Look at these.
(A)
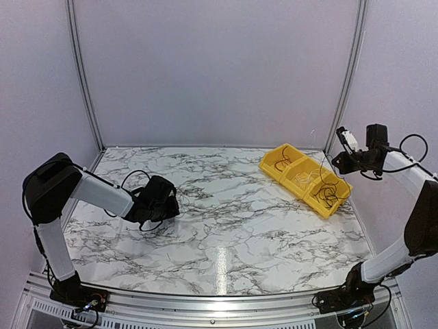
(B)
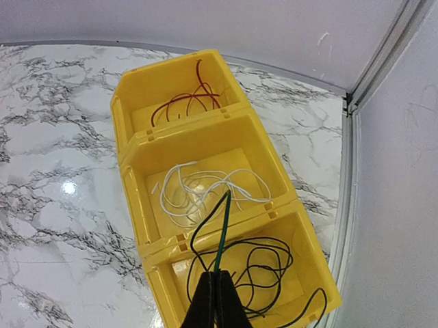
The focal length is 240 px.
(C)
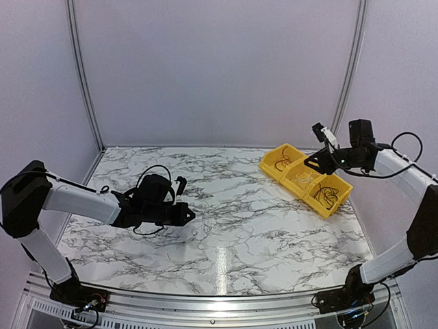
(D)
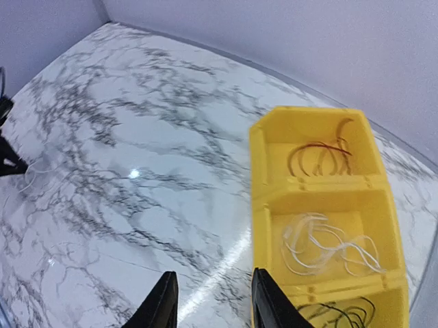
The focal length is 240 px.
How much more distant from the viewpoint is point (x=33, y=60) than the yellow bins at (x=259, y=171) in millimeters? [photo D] 310 mm
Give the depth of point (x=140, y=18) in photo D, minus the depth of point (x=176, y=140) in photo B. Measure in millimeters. 389 mm
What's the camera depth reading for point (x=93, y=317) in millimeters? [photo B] 233 mm
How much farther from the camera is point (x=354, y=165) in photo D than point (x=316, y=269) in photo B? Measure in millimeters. 122 mm
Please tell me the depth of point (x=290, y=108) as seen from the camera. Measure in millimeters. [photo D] 313 mm
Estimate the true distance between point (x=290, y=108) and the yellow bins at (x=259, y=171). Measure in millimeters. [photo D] 99 mm
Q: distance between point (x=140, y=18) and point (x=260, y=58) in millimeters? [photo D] 447 mm
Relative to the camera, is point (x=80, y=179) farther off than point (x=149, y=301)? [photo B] Yes
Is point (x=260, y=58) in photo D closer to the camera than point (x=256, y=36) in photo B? No
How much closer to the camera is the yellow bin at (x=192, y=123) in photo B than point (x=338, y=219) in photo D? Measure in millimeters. 40 mm
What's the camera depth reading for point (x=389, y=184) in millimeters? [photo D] 239 mm
